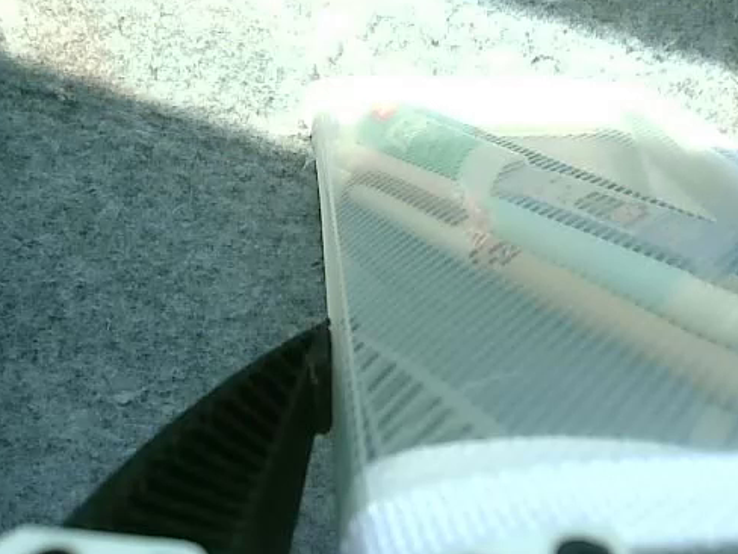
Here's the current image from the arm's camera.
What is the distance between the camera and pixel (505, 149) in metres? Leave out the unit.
0.262
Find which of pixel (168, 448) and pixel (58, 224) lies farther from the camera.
pixel (58, 224)
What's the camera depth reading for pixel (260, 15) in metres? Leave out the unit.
0.252
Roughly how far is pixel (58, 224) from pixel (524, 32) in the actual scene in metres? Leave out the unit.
0.191
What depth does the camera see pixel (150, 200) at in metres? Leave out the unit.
0.255
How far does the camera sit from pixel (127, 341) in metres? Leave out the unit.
0.259
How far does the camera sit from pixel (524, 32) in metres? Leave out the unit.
0.261
